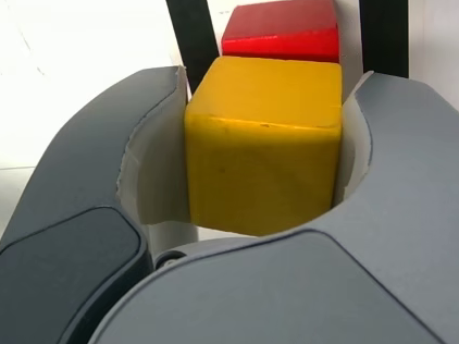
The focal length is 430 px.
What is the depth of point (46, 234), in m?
0.071
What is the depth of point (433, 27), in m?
0.171
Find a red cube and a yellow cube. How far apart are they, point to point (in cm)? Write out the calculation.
Red cube: pixel (293, 28), depth ~ 14.4 cm
Yellow cube: pixel (263, 121), depth ~ 10.5 cm
Gap across the image ~ 3.5 cm
Depth gap = 14.4 - 10.5 = 3.9 cm
Distance = sqrt(gap across the image**2 + depth gap**2) = sqrt(3.5**2 + 3.9**2) = 5.2 cm
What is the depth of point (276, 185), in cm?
11.0
